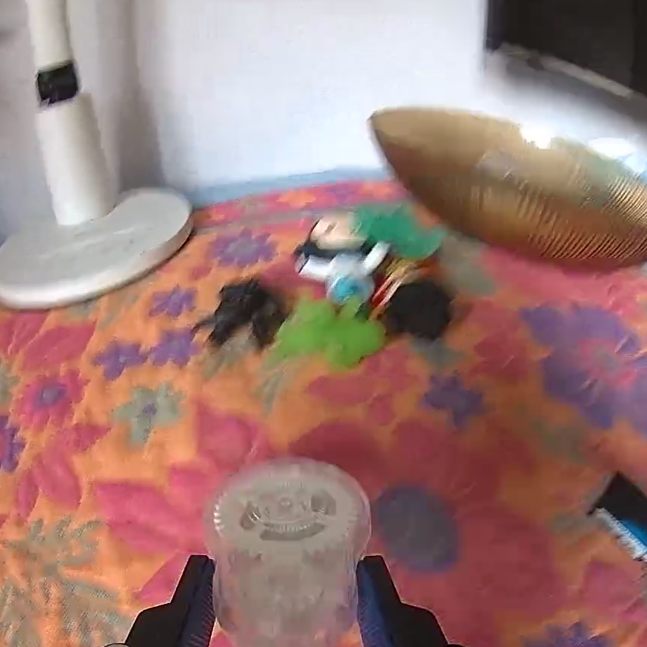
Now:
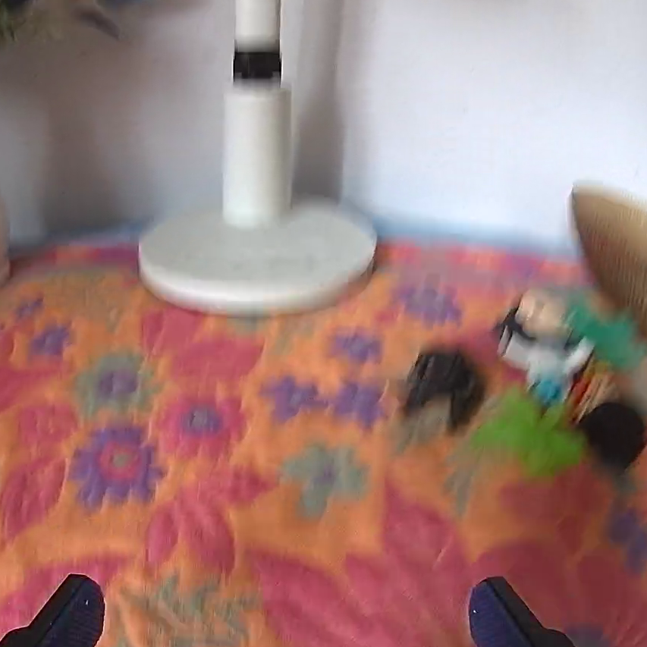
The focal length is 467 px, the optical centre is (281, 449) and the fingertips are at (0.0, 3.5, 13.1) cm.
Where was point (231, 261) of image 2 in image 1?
[65, 260]
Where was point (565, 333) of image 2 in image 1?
[357, 241]
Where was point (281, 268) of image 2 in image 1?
[106, 255]
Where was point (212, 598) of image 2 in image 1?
[68, 528]
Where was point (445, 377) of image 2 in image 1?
[239, 303]
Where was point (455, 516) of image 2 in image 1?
[263, 416]
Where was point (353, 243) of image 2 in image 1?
[169, 216]
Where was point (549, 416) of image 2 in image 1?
[345, 313]
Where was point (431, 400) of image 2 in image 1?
[235, 327]
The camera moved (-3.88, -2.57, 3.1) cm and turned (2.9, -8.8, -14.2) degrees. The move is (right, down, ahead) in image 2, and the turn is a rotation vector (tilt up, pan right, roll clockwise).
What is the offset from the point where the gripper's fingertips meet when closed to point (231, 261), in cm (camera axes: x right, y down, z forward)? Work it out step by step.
Same point in image 1: (65, 260)
Lens distortion: too large to triangulate
Depth by eye ~ 25.9 cm
Right of the camera ~ -2.9 cm
Down from the camera ~ -11.1 cm
Offset = (right, down, depth) - fingertips = (-2.9, -11.1, 25.9) - (0.0, 3.5, 13.1) = (-2.9, -14.6, 12.8) cm
If I closed now, would that point be between the fingertips? no
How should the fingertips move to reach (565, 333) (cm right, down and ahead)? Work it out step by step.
Same point in image 1: (357, 241)
Lens distortion: too large to triangulate
Depth by eye ~ 19.3 cm
Right of the camera ~ 13.9 cm
Down from the camera ~ -5.7 cm
Offset = (right, down, depth) - fingertips = (13.9, -5.7, 19.3) - (0.0, 3.5, 13.1) = (13.9, -9.2, 6.2) cm
If I closed now, would that point be between the fingertips? no
